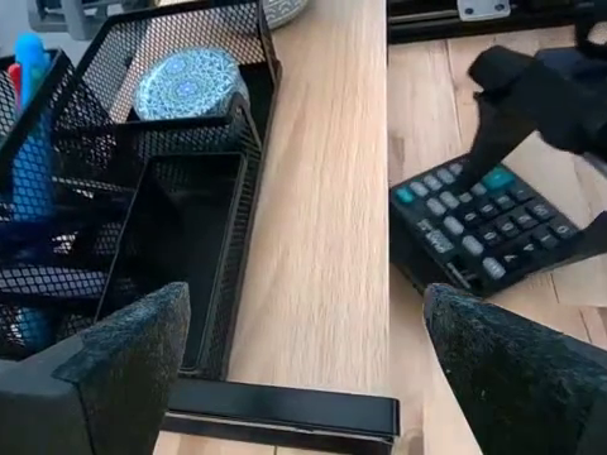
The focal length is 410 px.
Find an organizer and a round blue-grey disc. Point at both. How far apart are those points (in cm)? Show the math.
Organizer: pixel (157, 190), depth: about 21.6 cm
Round blue-grey disc: pixel (187, 82), depth: about 22.2 cm
Gap in the image plane: about 6.1 cm
Depth gap = 22.2 - 21.6 = 0.6 cm
Straight-line distance = sqrt(gap in the image plane^2 + depth gap^2) = sqrt(6.1^2 + 0.6^2) = 6.1 cm
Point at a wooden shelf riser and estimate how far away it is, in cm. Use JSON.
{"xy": [323, 190], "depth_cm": 21.7}
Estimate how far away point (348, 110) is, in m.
0.243
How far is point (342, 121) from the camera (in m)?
0.239
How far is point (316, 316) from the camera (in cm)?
18.2
